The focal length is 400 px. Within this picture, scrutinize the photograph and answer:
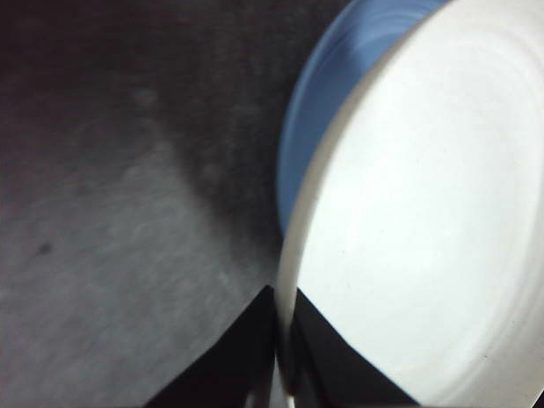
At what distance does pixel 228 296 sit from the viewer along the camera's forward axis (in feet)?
0.67

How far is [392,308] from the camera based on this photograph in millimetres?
166

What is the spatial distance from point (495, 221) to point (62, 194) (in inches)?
7.72

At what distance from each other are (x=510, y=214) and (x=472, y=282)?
0.137 ft

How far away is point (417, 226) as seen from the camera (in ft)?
0.54

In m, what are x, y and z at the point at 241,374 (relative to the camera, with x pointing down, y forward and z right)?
(0.033, 0.077, -0.006)

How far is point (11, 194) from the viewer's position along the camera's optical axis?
14.5cm

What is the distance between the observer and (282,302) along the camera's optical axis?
0.329 ft

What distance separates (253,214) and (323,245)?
0.07 metres

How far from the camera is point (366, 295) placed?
15.5cm

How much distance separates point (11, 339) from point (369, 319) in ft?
0.46

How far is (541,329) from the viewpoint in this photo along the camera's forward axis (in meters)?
0.23

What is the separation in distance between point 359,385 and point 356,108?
6.3cm

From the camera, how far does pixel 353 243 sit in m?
0.14

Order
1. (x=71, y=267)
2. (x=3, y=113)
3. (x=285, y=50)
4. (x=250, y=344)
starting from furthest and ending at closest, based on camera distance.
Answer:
(x=285, y=50), (x=71, y=267), (x=3, y=113), (x=250, y=344)

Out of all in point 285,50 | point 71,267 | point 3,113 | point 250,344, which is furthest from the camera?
point 285,50

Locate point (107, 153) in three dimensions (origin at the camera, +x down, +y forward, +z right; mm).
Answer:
(-20, 159, -65)

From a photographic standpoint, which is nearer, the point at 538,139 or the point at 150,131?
the point at 150,131

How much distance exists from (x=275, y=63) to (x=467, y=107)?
0.09 m

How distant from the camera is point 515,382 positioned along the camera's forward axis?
0.702ft

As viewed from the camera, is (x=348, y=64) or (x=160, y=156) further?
(x=348, y=64)

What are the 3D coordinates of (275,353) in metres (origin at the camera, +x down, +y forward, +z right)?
(0.041, 0.109, 0.001)

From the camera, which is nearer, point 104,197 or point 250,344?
point 250,344
